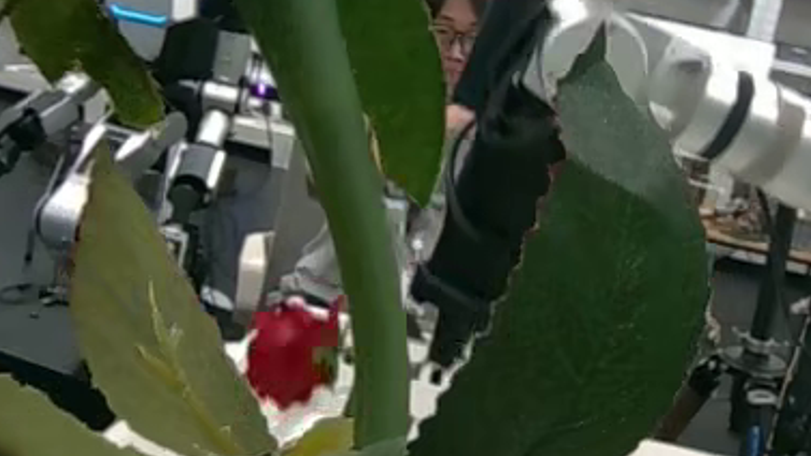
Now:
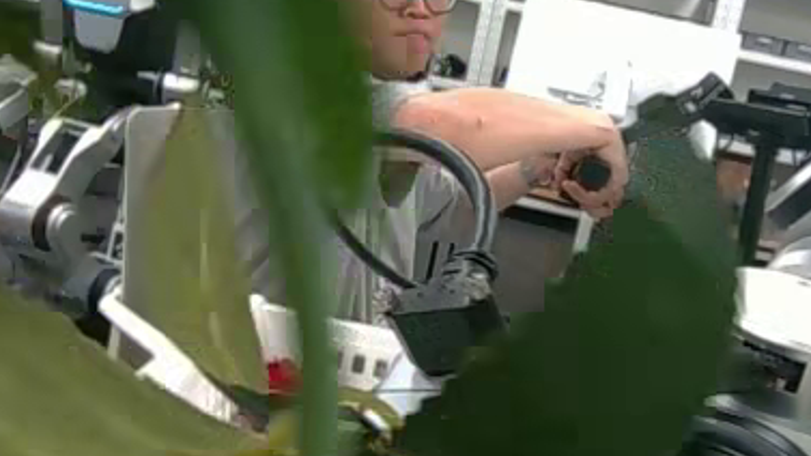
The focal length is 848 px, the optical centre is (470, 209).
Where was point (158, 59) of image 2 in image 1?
[198, 68]
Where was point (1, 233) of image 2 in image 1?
[46, 236]
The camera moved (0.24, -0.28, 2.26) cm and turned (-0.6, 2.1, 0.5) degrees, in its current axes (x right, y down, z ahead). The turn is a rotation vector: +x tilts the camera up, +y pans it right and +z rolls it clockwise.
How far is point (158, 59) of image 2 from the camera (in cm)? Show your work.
Match in image 1: (198, 68)
Lens distortion: small
Without the rotation = (198, 68) rotated by (0.6, -2.1, -0.5) degrees = (161, 60)
Shift in x = 161 − 158 = 3 px, too small to triangulate
Depth ≈ 220.7 cm
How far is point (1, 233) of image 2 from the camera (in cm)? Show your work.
Match in image 1: (46, 236)
Lens distortion: small
Without the rotation = (46, 236) rotated by (0.6, -2.1, -0.5) degrees = (7, 231)
Shift in x = 7 − 1 = 6 px, too small to triangulate
Depth ≈ 203.7 cm
